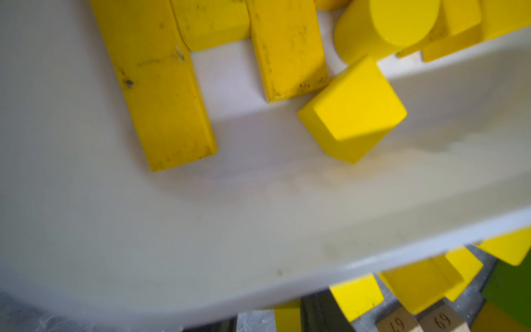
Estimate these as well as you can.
(1) Is the yellow block near (213, 22) to the gripper's left or to its right?
A: right
B: left
Solution: B
(2) how far left or right do the fingers have to go to be in line with the yellow bar near (284, 25)
Solution: 0.007 m to the right.
(3) Approach-axis distance from fingertips to the yellow block near (213, 22), please.
A: 0.003 m
B: 0.007 m
C: 0.015 m
D: 0.030 m
Solution: D
(4) remaining fingertip advance to the yellow bar near (284, 25)?
A: 0.032 m
B: 0.108 m
C: 0.018 m
D: 0.059 m
Solution: A
(5) Report the yellow block near (213, 22)'s offset above or below the gripper's aim line in the tool frame.
A: 0.101 m down
B: 0.101 m up
Solution: B
(6) Determine, in the wrist camera frame, whether the TCP must shift up or down to point straight at the yellow bar near (284, 25).
A: up
B: down
Solution: A
